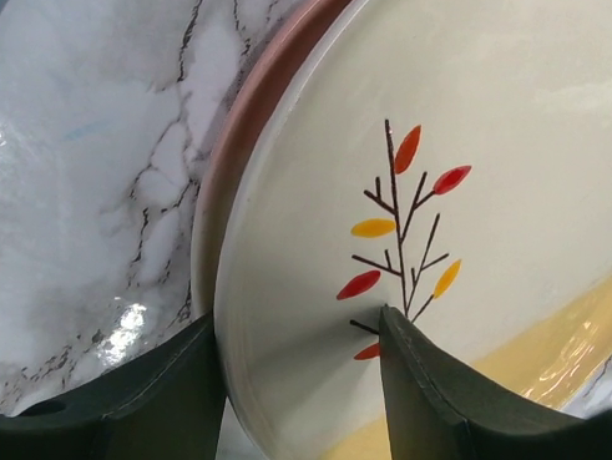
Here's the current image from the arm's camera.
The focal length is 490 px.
real distance the point at x=198, y=233 to the point at x=419, y=153 (centimeters) = 7
the point at x=97, y=276 vs the point at x=570, y=428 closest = point at x=570, y=428
distance camera to the point at x=198, y=233 (centimeters) = 14
range the point at x=198, y=59 to the point at x=97, y=276 (centimeters) = 7
depth at the point at x=419, y=153 (centimeters) = 14
